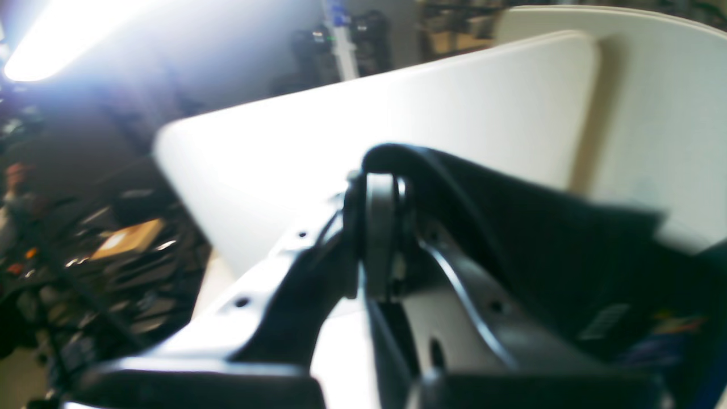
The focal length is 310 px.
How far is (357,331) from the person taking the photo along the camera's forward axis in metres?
0.656

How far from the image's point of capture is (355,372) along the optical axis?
0.583m
